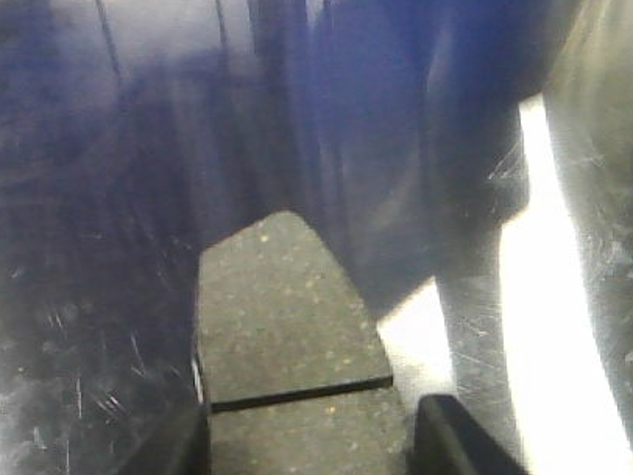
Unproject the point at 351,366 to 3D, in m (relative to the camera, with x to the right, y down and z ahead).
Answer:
(0.006, 0.024, 0.140)

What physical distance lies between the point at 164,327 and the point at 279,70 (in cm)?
17.1

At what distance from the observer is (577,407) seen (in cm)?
32.8

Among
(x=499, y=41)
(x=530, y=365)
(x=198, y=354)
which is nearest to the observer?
(x=198, y=354)

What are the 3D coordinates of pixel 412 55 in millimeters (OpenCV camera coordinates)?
(56, -106, 452)

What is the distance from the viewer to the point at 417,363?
33.3 cm

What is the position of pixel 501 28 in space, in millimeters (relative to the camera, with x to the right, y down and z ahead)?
(112, -127, 475)

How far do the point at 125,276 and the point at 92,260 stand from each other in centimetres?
1.7

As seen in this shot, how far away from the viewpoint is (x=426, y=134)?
1.355 feet

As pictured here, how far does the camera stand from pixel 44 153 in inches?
14.77

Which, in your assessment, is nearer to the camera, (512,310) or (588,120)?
(512,310)

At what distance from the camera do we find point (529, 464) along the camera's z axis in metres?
0.310

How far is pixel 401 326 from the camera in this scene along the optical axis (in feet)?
1.124

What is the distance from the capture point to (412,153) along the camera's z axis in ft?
1.326

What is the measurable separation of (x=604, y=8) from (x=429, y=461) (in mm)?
456

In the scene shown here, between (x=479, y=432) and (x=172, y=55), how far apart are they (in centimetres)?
35.8

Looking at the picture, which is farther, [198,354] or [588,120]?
[588,120]

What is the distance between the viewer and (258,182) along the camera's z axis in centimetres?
38.0

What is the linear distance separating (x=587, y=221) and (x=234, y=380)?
291 mm

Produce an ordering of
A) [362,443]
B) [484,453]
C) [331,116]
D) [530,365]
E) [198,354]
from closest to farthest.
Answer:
[484,453] → [362,443] → [198,354] → [530,365] → [331,116]

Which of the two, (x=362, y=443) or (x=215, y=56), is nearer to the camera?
(x=362, y=443)

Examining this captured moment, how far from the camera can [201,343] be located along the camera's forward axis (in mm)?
148

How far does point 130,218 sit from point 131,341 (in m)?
0.064
